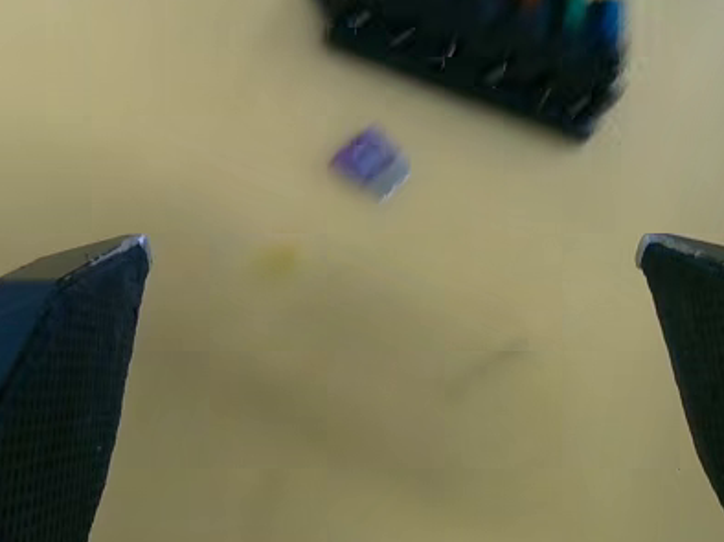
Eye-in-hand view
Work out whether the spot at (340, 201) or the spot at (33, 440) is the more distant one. the spot at (340, 201)
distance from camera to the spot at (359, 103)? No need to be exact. 23 centimetres
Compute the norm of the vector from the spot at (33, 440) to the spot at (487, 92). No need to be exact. 20 centimetres
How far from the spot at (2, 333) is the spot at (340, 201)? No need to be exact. 14 centimetres
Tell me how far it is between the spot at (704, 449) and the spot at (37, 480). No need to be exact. 8 centimetres
